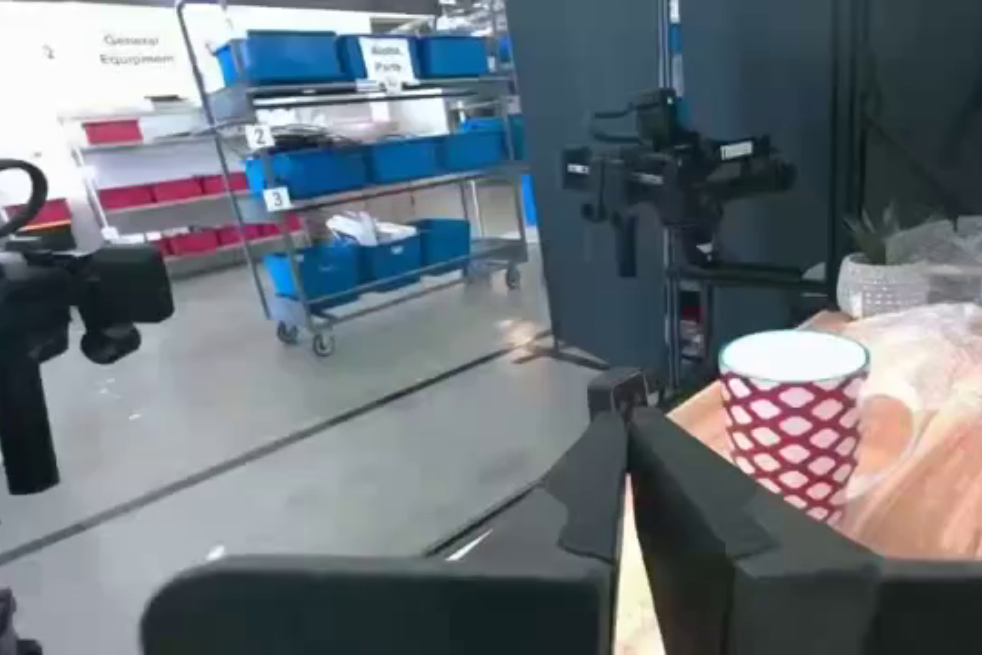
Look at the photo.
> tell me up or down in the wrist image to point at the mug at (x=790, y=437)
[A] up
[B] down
[B]
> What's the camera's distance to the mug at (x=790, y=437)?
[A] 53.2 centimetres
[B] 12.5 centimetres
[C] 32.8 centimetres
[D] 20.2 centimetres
[C]
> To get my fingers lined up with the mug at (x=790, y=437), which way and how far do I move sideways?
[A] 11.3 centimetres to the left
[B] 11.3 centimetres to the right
[B]
